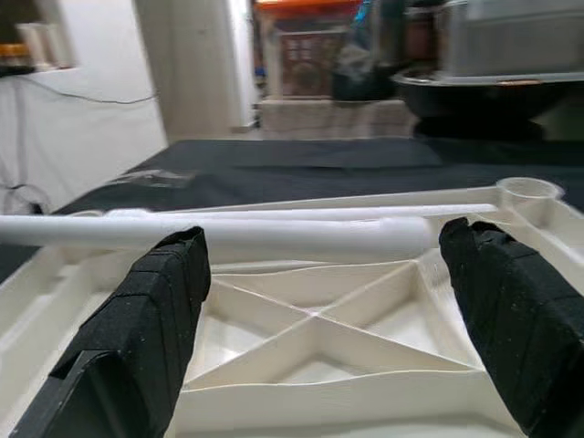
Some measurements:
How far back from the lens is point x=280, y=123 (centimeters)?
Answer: Roughly 105.5 cm from the viewpoint.
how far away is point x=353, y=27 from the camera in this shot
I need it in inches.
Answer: 36.0 in, roughly.
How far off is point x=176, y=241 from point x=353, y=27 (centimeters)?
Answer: approx 96.4 cm
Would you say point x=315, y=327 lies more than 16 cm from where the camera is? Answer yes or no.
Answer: Yes.
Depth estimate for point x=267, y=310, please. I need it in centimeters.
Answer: Approximately 21.8 cm.
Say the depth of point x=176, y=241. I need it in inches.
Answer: About 3.7 in.
